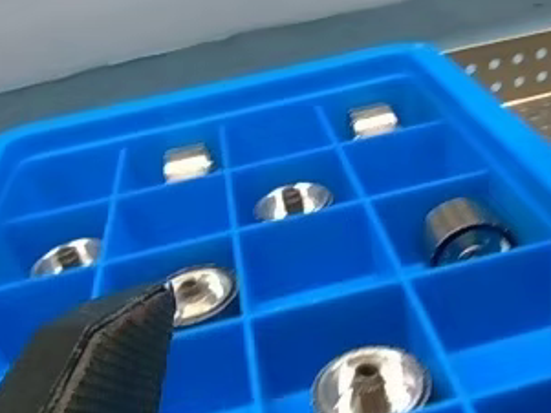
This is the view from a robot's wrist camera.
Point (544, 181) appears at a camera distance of 0.22 meters.
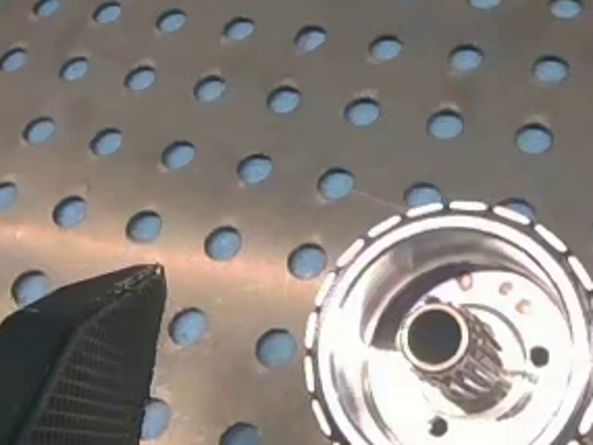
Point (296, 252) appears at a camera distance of 0.16 meters.
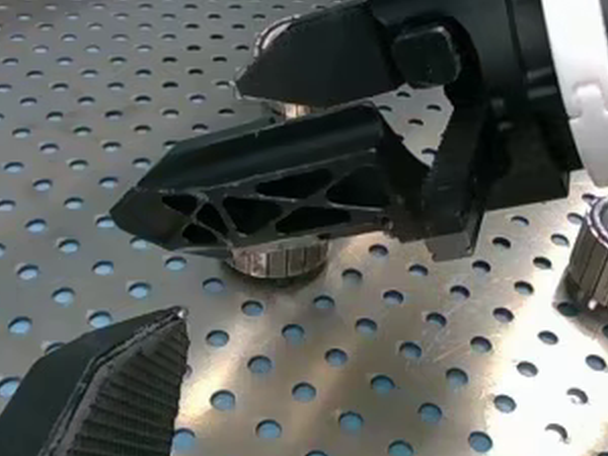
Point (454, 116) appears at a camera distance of 0.17 meters.
